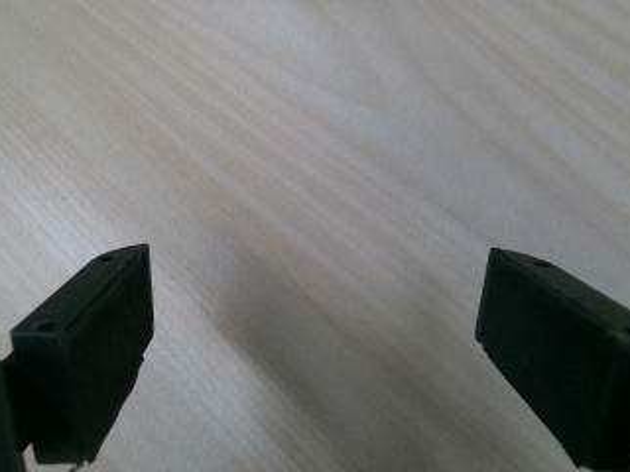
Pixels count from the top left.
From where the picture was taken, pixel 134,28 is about thirteen centimetres away.
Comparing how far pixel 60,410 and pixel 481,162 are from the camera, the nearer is pixel 60,410.
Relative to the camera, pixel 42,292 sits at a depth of twelve centimetres.
